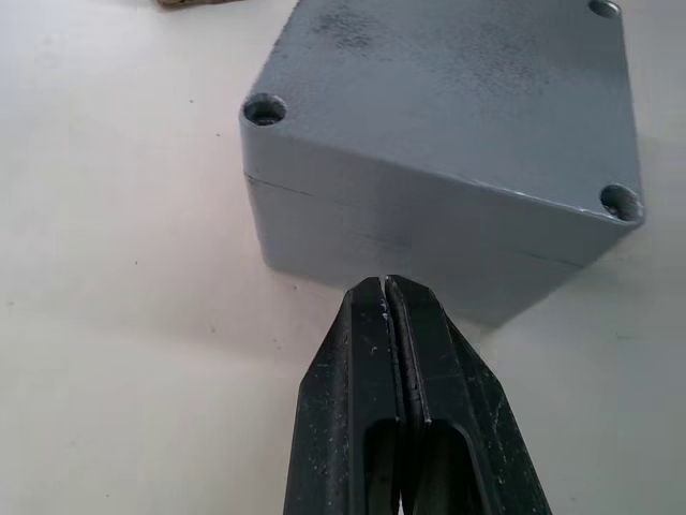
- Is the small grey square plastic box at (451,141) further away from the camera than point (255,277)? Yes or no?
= No
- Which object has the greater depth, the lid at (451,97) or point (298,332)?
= point (298,332)
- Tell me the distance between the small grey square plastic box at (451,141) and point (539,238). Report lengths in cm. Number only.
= 2.6
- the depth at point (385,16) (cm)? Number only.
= 9.4
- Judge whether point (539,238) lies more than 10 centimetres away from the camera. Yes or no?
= No
